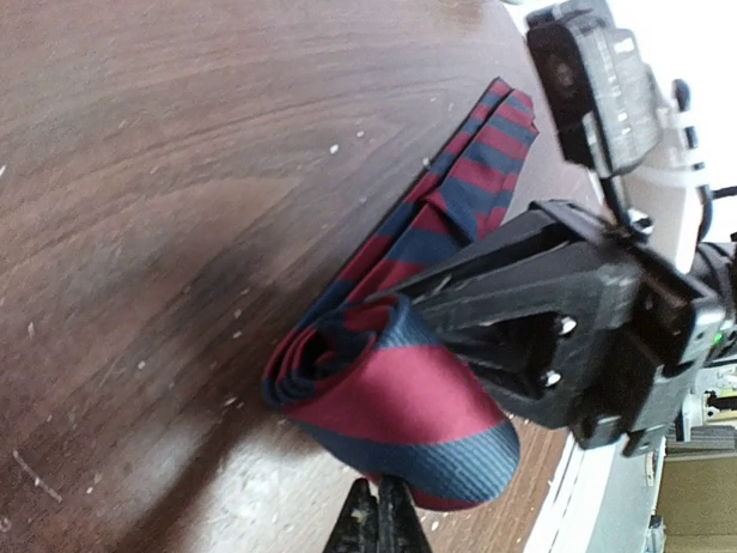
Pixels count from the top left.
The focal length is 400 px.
- point x=515, y=437 vs point x=622, y=376 farther: point x=622, y=376
- point x=178, y=172 distance to camera: 119 millimeters
- point x=692, y=178 or point x=347, y=298 in front: point x=692, y=178
- Euclidean point x=515, y=437–point x=178, y=172: 126 millimeters
- distance from point x=622, y=376 to point x=347, y=298: 105 millimeters
- farthest of point x=153, y=353 and point x=421, y=14: point x=421, y=14
- real distance point x=421, y=14 to point x=692, y=178: 245 millimeters
